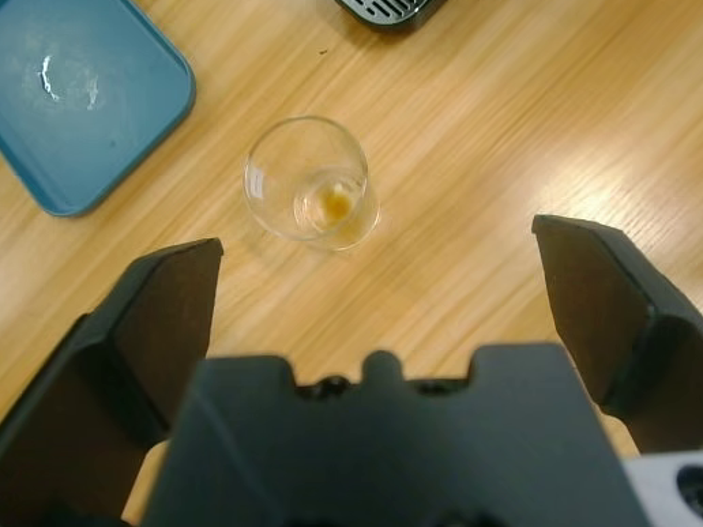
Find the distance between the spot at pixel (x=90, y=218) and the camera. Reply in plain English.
The spot at pixel (x=90, y=218) sits about 13.8 in away.
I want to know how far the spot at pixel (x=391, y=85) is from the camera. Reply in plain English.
12.1 in, roughly.
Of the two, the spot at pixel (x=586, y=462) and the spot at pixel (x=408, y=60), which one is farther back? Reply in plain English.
The spot at pixel (x=408, y=60) lies farther out.
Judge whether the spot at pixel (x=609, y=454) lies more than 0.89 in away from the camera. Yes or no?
yes
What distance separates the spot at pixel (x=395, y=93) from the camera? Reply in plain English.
It's 12.1 in away.
